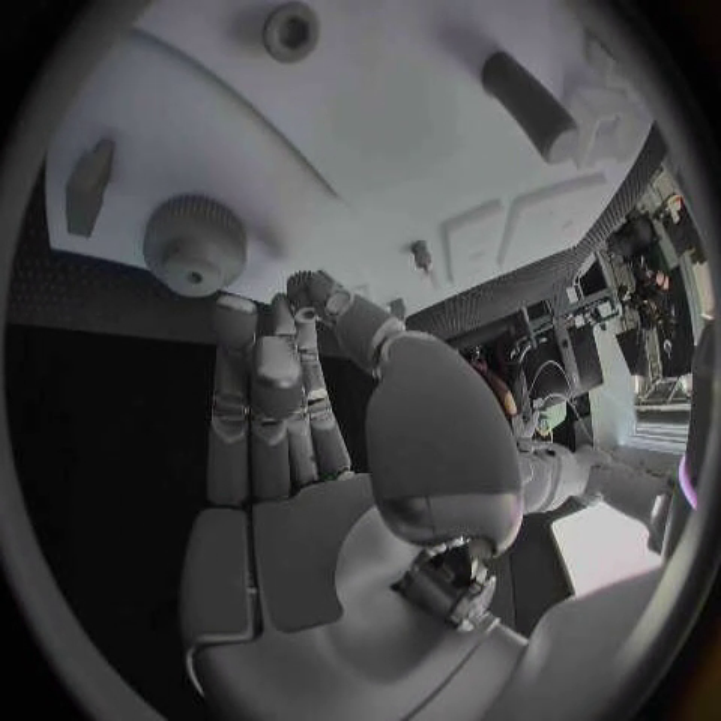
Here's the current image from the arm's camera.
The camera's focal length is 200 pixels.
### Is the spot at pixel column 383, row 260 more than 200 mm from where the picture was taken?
nope

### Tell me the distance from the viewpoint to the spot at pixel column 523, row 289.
33.6 cm

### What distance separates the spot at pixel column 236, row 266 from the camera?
9.7 cm

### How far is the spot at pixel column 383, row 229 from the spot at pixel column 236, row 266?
9.9 cm

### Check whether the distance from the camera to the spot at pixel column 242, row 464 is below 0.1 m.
yep

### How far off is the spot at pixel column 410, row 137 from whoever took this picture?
6.9 cm

